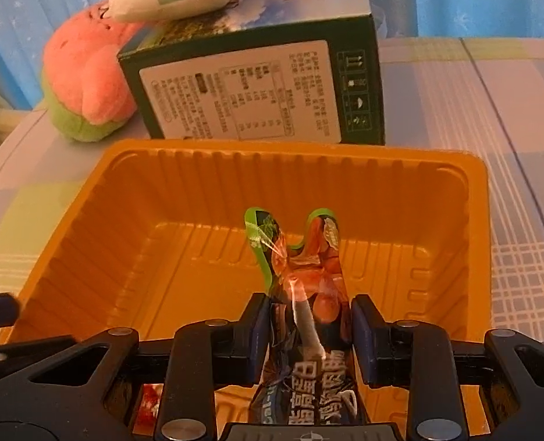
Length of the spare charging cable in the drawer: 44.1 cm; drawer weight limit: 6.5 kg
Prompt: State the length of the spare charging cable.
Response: The spare charging cable is 44.1 cm long.

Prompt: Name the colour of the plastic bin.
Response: The plastic bin is orange.

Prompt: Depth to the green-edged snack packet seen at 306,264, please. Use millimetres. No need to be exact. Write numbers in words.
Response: One hundred forty-four millimetres

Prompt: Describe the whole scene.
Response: A black two-fingered gripper is holding a shiny packet with printed characters above an orange plastic bin. Behind the bin are a dark green box with a pale printed label and a pink and green plush-looking object. They rest on a surface with a pale checked pattern, with something blue in the background.

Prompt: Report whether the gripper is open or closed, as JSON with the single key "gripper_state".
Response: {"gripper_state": "closed"}

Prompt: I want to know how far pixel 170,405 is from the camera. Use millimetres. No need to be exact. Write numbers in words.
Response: Sixty-six millimetres

